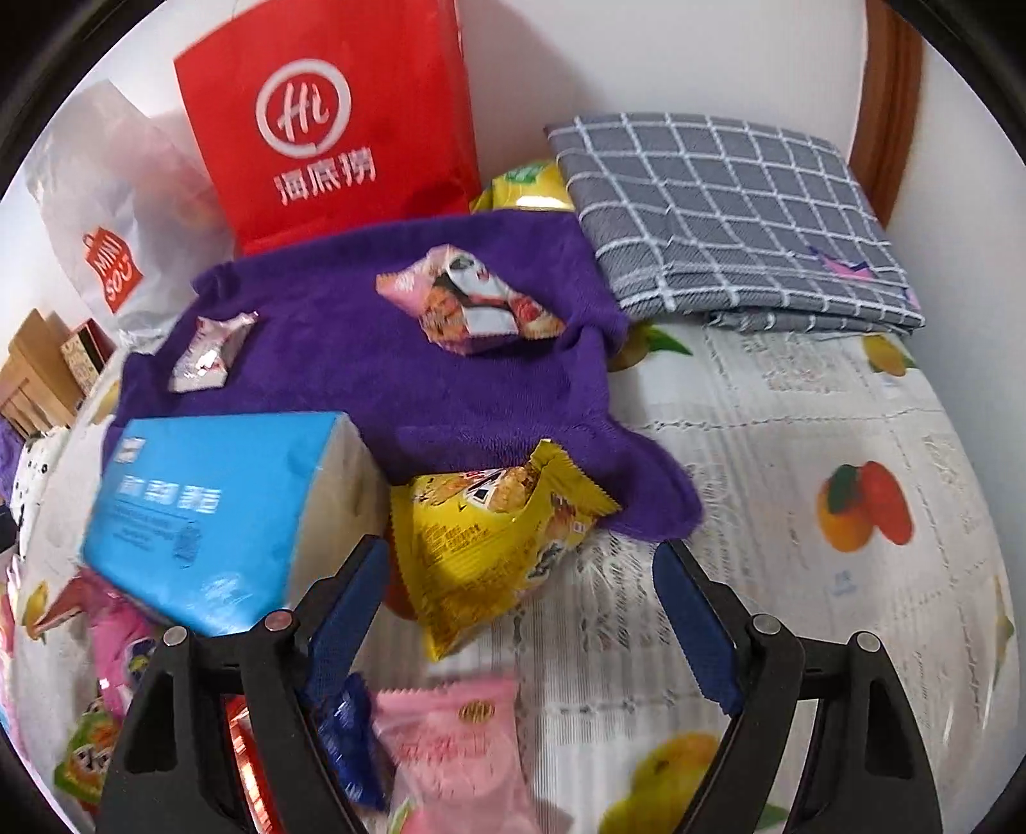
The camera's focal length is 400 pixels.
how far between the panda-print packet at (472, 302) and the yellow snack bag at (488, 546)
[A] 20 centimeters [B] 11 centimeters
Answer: B
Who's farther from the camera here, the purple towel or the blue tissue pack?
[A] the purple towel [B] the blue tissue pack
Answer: A
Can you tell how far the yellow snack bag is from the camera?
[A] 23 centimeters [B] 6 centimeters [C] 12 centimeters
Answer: C
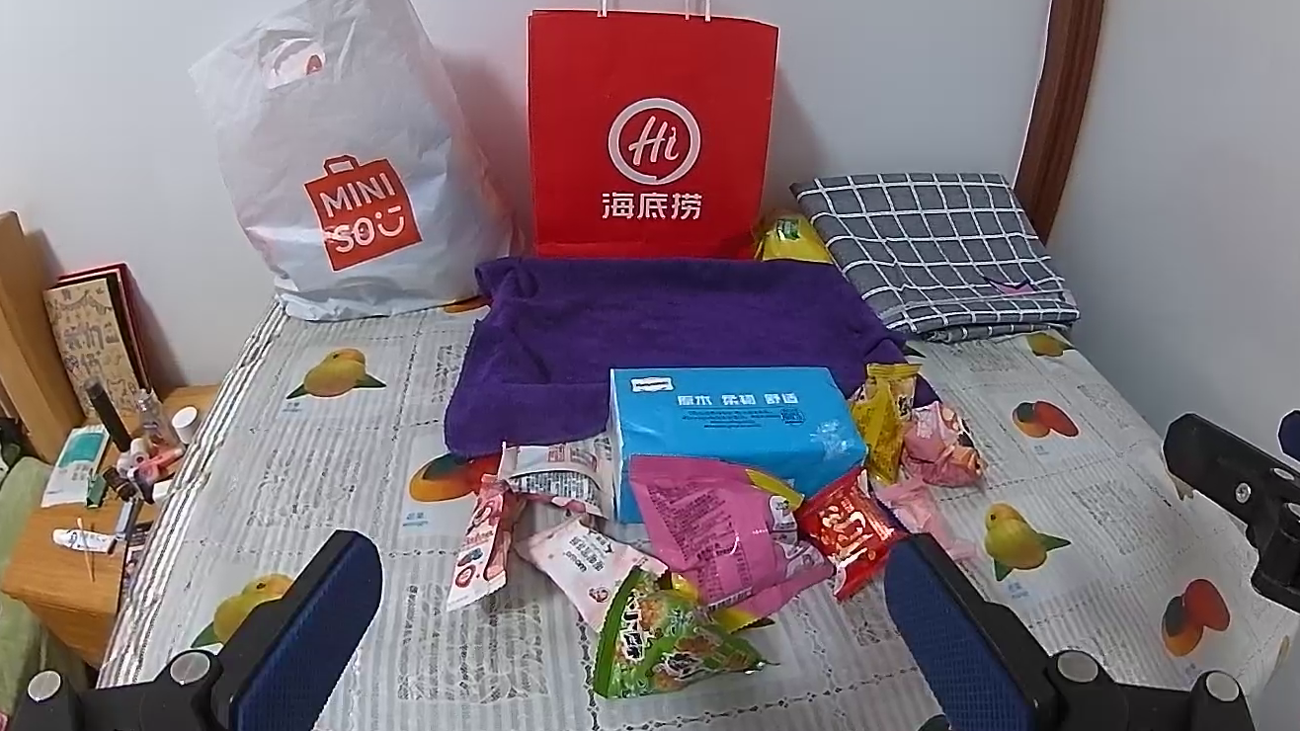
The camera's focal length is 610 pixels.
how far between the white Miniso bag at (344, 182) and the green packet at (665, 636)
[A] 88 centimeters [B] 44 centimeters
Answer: B
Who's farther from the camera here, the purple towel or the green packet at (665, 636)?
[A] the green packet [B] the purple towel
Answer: B
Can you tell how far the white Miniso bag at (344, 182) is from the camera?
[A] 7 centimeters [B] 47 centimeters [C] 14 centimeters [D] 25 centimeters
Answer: B
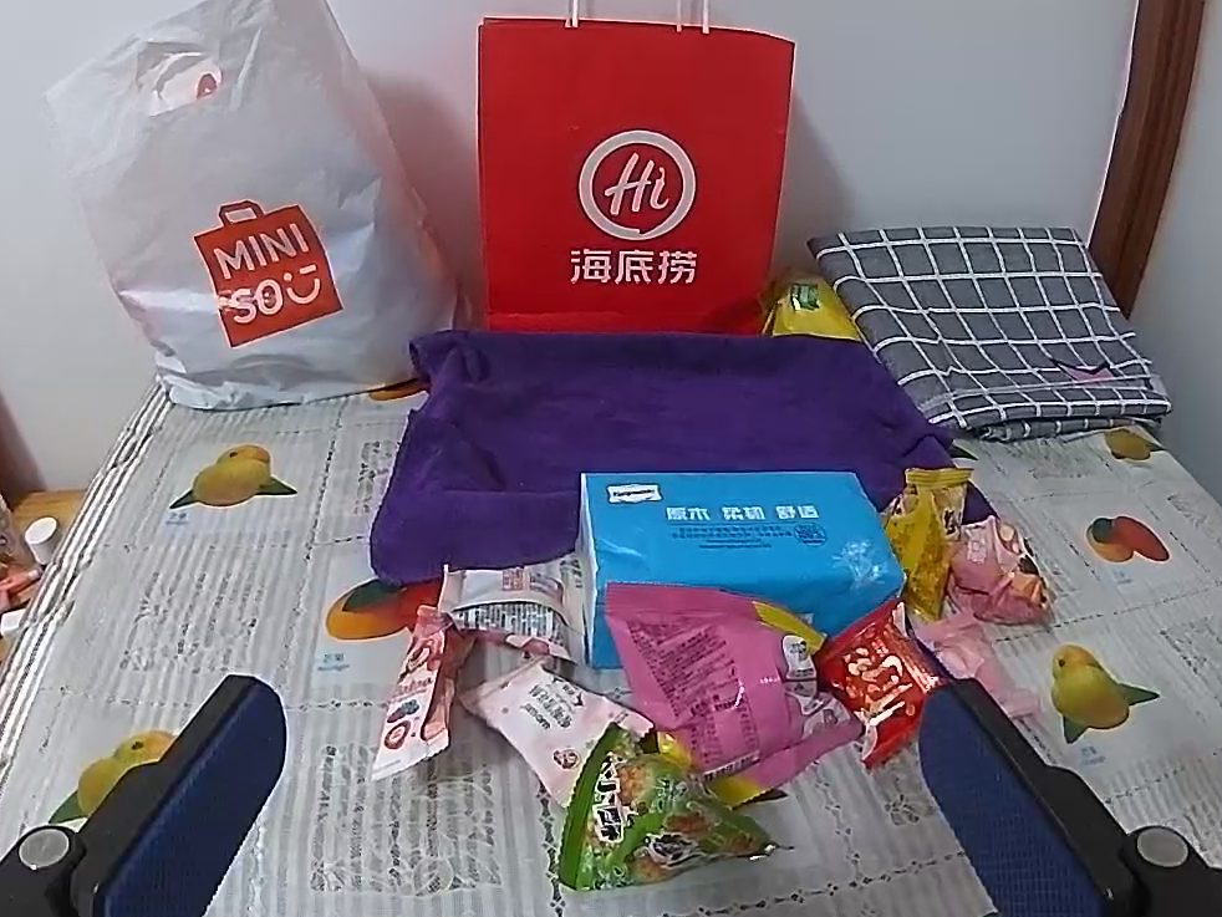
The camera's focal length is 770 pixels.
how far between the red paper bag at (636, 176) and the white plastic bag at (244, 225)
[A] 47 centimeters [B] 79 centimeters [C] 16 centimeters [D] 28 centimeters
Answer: D
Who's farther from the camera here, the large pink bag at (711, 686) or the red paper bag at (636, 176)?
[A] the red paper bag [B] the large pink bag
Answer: A
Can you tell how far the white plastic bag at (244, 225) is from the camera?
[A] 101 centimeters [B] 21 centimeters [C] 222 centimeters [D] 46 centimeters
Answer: D
